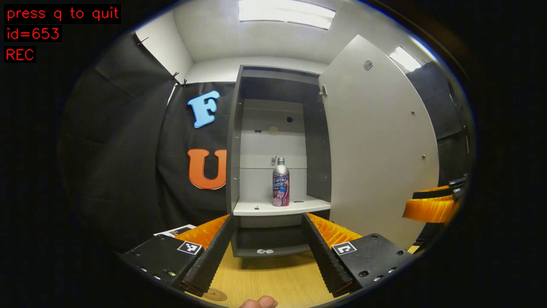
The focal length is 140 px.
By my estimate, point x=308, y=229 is 119 mm from the camera.
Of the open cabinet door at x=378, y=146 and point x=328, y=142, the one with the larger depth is point x=328, y=142.
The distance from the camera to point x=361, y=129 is 299 mm.
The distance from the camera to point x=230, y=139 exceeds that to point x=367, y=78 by 158 mm.
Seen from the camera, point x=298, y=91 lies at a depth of 598 mm.
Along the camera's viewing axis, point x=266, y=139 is 698 mm out.
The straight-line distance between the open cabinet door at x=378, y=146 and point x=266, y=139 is 532 mm.
